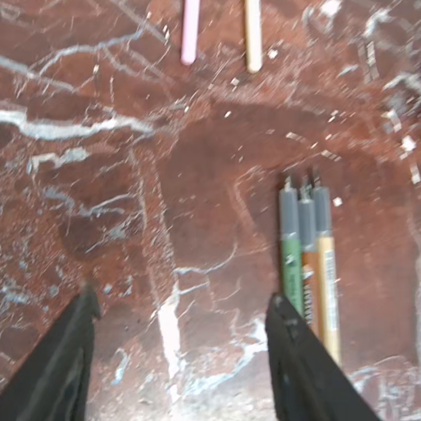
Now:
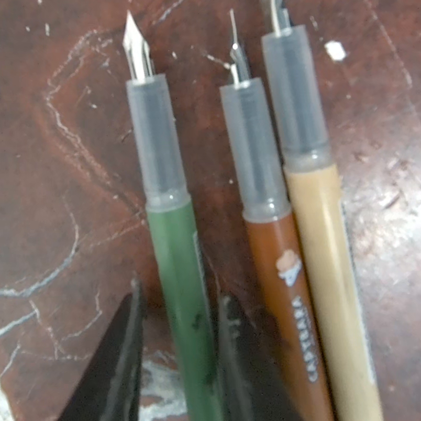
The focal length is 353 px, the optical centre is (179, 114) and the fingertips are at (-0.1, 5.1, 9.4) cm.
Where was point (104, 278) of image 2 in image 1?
[244, 271]
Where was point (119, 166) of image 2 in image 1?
[259, 221]
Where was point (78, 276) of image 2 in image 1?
[232, 268]
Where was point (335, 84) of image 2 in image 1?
[334, 212]
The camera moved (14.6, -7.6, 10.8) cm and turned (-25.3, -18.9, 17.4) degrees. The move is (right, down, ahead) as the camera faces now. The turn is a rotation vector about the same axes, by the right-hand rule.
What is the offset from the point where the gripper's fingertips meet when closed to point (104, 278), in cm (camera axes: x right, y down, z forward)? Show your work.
In image 1: (244, 271)
Lens distortion: small
Corrected for the turn = (244, 271) rotated by (25.3, 18.9, -17.4) degrees = (391, 70)
Disparity in x = 391 − 104 = 287 px
Pixels from centre = 391 − 179 = 212 px
Depth = (focal length × move right − pixels from centre × move ahead) / disparity = (353 × 14.6 − 212 × 10.8) / 287 = (5153.8 − 2289.6) / 287 = 2864.2 / 287 = 10.0 cm
Right of the camera ≈ -2.1 cm
Down from the camera ≈ 4.3 cm
Offset = (right, down, depth) − fingertips = (-2.1, 4.3, 10.0) − (-0.1, 5.1, 9.4) = (-2.0, -0.8, 0.6) cm
Between the fingers? maybe
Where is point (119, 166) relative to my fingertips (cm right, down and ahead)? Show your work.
In image 1: (259, 221)
Lens distortion: small
Corrected for the turn = (259, 221) rotated by (25.3, 18.9, -17.4) degrees = (402, 14)
Disparity in x = 402 − 119 = 283 px
Pixels from centre = 402 − 179 = 223 px
Depth = (focal length × move right − pixels from centre × move ahead) / disparity = (353 × 14.6 − 223 × 10.8) / 283 = (5153.8 − 2408.4) / 283 = 2745.4 / 283 = 9.7 cm
Right of the camera = (x − centre x) × depth / focal length = (119 − 179) × 9.7 / 353 = -1.6 cm
Down from the camera = (y − centre y) × depth / focal length = (166 − 114) × 9.7 / 353 = 1.4 cm
Offset = (right, down, depth) − fingertips = (-1.6, 1.4, 9.7) − (-0.1, 5.1, 9.4) = (-1.5, -3.7, 0.3) cm
Between the fingers? no
